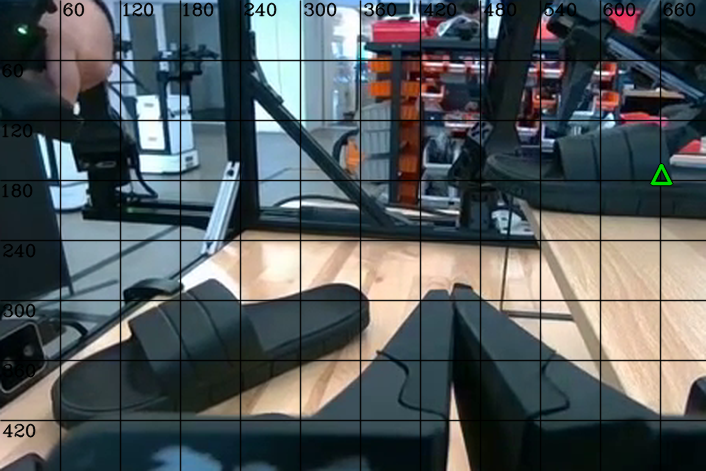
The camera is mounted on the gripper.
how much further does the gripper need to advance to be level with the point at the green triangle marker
about 9.8 inches
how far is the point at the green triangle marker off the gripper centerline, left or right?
6.9 inches right
